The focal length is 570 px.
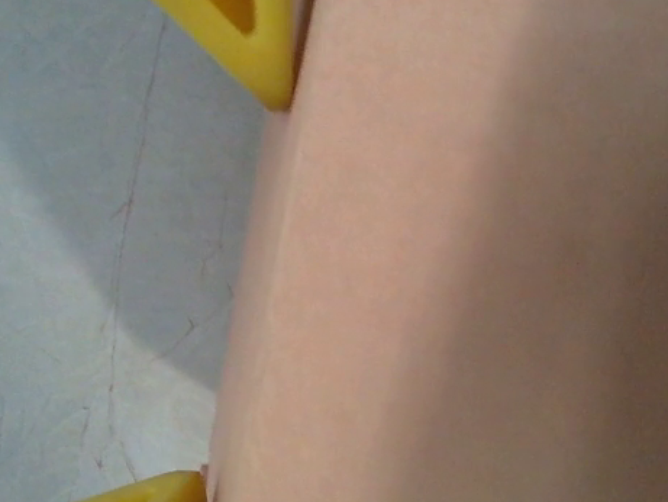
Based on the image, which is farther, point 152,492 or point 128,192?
point 128,192

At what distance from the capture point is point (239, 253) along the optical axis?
0.528 ft

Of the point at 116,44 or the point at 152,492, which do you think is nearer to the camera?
the point at 152,492

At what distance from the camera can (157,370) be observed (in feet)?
0.537

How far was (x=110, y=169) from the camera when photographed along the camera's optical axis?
16.7 centimetres

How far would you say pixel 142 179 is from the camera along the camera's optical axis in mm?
165

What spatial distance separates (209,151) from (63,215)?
0.047m

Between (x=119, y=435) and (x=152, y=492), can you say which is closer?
(x=152, y=492)

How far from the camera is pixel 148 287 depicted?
6.48 inches

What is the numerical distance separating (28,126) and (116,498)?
128 millimetres

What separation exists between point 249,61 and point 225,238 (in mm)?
104

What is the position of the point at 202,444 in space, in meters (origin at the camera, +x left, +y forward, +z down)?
(0.037, 0.161, 0.055)

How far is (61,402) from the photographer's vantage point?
16.8 cm

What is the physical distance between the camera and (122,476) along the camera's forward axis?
0.165 m

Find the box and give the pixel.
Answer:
[525,301]

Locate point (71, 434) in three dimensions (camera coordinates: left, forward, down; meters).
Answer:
(0.076, 0.167, 0.054)

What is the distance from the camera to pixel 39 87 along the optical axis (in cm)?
17.0

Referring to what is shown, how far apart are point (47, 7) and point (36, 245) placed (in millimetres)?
68
